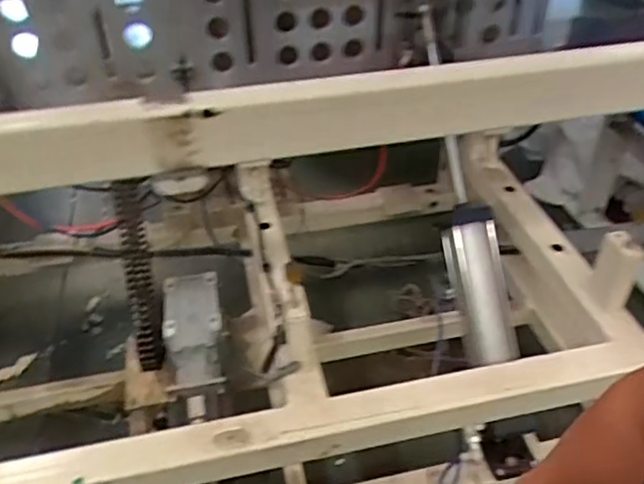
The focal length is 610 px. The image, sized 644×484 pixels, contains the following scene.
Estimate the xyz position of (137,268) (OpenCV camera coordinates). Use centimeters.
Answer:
(-52.0, 7.4, 171.4)

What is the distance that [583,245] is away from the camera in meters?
2.257

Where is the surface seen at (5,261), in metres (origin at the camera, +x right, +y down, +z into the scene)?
(-1.112, 0.069, 2.135)

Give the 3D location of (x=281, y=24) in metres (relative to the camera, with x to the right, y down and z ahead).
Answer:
(-0.143, -0.766, 2.147)

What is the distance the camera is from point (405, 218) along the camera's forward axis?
2.659 m

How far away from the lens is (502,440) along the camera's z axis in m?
1.413

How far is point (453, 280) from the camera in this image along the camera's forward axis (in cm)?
236.6

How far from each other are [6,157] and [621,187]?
2.608 meters

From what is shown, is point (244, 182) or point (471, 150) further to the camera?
point (471, 150)

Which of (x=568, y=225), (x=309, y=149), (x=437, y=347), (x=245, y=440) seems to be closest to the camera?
(x=309, y=149)

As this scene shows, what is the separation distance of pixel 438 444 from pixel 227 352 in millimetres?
600

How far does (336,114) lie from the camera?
75.1 centimetres

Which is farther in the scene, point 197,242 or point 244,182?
point 197,242

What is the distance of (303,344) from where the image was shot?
4.058ft

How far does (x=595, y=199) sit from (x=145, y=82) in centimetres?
197.5

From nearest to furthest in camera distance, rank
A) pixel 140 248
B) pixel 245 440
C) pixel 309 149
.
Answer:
pixel 309 149, pixel 245 440, pixel 140 248

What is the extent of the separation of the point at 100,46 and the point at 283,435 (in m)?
1.384

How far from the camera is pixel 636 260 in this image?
132.5 cm

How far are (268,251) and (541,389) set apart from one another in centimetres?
78.9

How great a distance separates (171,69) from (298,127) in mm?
1346

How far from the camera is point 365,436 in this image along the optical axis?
117.3 centimetres

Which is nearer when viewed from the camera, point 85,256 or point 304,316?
point 304,316

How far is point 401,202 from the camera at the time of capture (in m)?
2.609
